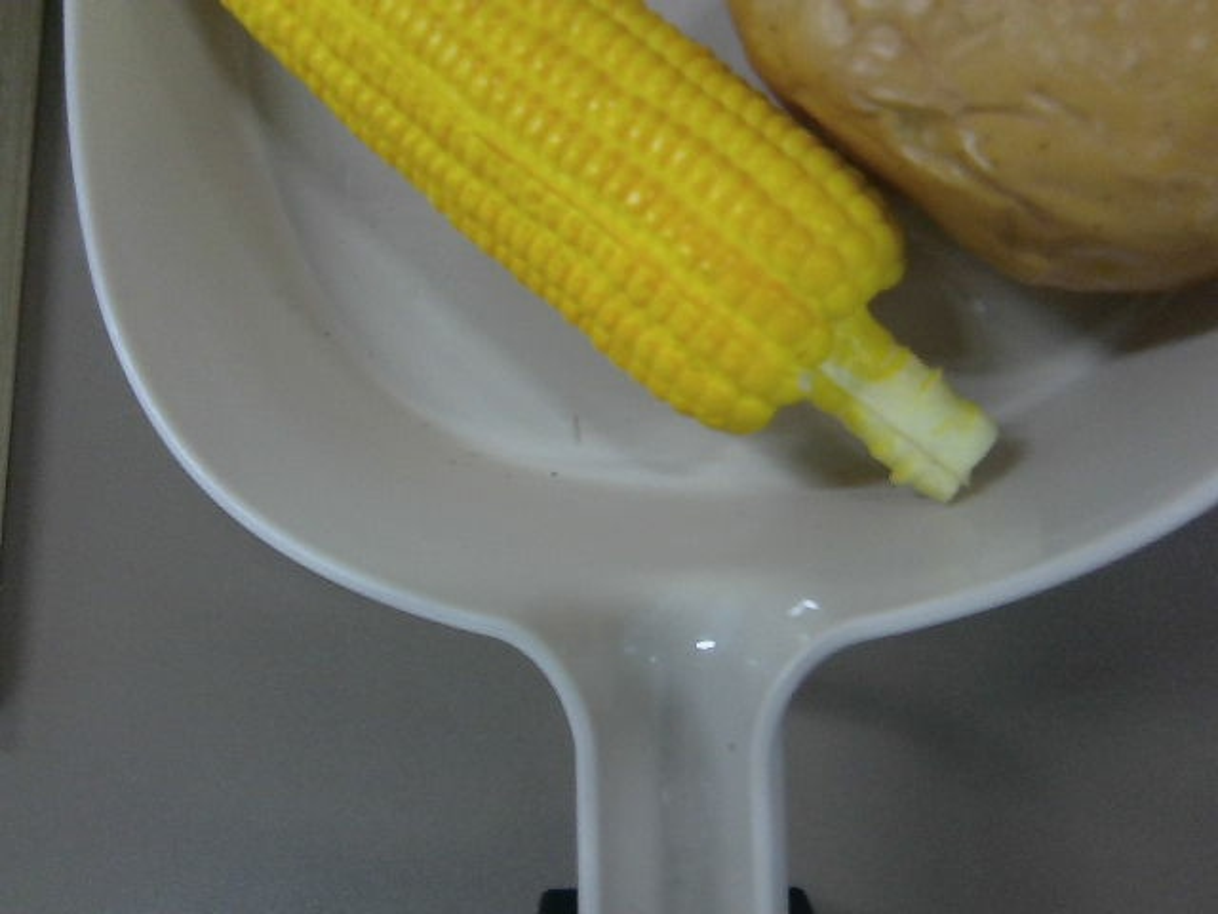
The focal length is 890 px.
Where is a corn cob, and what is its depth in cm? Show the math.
Location: (716, 252)
Endpoints: (545, 298), (735, 77)
Span in pixels = √((735 - 545)² + (298 - 77)²) = 291 px
Actual span ≈ 5.0 cm
Distance from the camera = focal length · actual span / span in pixels = 890 · 5.0 / 291 = 15.3 cm
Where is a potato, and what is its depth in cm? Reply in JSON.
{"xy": [1051, 128], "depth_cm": 12.0}
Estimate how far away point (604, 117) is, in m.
0.150
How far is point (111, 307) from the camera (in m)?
0.157
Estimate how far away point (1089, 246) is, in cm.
12.9
